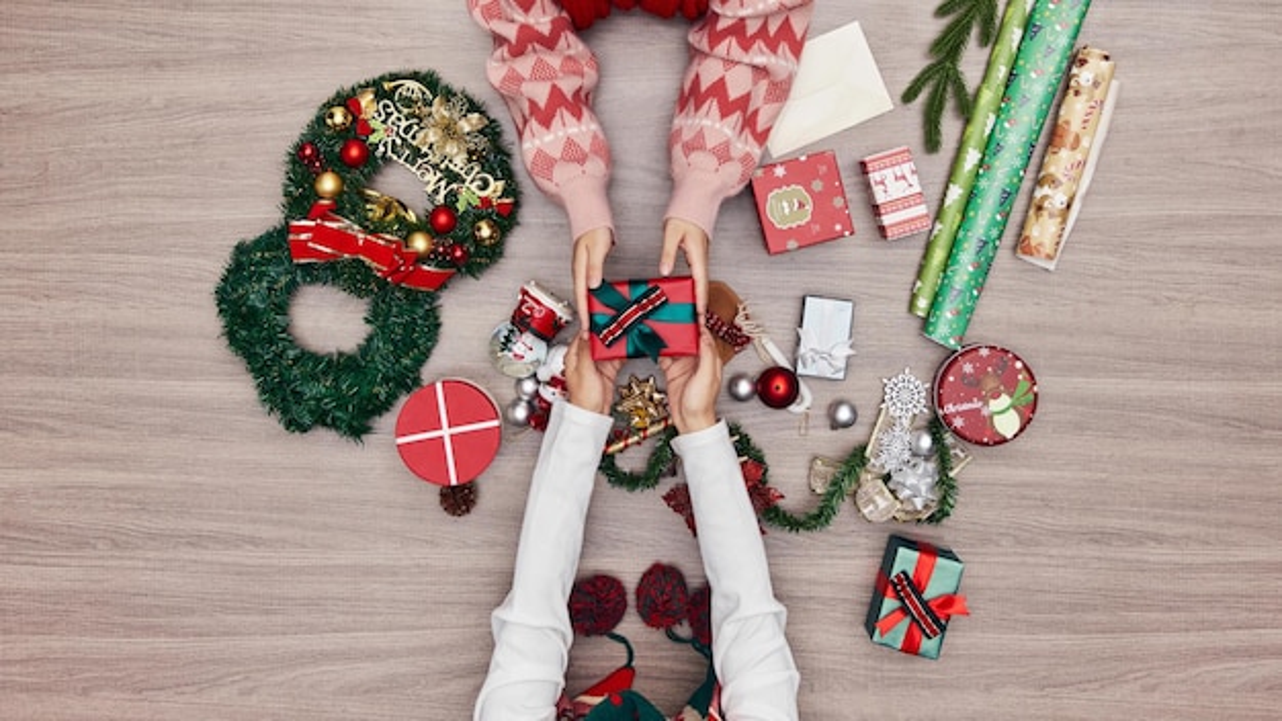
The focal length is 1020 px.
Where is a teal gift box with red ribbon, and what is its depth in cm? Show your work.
Location: (916, 597)
Opposite edges: (904, 652), (926, 543)
Apparent size = sqrt((926 - 904)^2 + (652 - 543)^2) = 111 px
True size: about 15.9 cm
Depth = focal length * true size / apparent size = 1020 * 15.9 / 111 = 146.1 cm
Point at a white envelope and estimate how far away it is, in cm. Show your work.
Location: (830, 91)
Opposite edges: (777, 156), (867, 41)
Apparent size = sqrt((867 - 777)^2 + (156 - 41)^2) = 146 px
True size: about 21.2 cm
Depth = focal length * true size / apparent size = 1020 * 21.2 / 146 = 148.1 cm
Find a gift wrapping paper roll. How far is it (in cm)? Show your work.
Location: (1067, 158)
Opposite edges: (1035, 263), (1100, 50)
Apparent size = sqrt((1100 - 1035)^2 + (263 - 50)^2) = 223 px
True size: about 32.1 cm
Depth = focal length * true size / apparent size = 1020 * 32.1 / 223 = 146.8 cm
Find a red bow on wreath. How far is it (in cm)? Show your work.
Location: (359, 246)
Opposite edges: (289, 224), (447, 279)
Apparent size = sqrt((447 - 289)^2 + (279 - 224)^2) = 167 px
True size: about 23.6 cm
Depth = focal length * true size / apparent size = 1020 * 23.6 / 167 = 144.1 cm
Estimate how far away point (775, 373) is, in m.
1.430
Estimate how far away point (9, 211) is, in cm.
151.8
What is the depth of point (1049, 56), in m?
1.453
